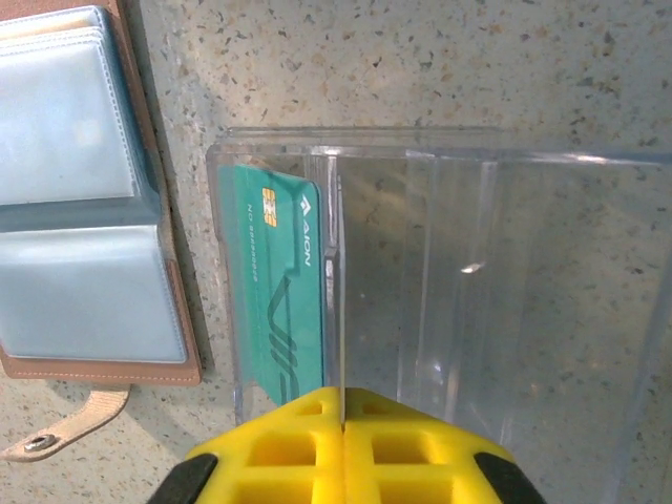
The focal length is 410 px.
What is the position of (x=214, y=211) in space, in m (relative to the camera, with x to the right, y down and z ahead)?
(-0.047, -0.017, 0.157)

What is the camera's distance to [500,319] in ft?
0.489

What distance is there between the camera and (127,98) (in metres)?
0.142

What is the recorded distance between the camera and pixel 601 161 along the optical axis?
126 millimetres

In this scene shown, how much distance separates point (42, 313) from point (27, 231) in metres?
0.037

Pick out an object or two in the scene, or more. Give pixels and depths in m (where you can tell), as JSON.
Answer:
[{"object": "green card", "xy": [278, 284], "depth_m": 0.125}, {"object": "clear tray", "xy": [473, 263]}]

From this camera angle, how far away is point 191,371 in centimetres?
17.6

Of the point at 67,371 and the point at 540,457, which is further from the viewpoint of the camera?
the point at 67,371

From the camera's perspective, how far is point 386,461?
2.81 inches

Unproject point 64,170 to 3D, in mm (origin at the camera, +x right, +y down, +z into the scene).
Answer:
(-100, -31, 150)

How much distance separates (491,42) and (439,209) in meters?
0.053

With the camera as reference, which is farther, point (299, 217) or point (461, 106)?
point (461, 106)

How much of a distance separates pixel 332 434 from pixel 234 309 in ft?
0.349

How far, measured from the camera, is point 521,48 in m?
0.121

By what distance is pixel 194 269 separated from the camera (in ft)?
0.549

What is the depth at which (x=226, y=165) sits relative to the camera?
15.0 cm

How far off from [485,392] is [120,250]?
153 millimetres

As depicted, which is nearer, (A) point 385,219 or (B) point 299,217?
(B) point 299,217
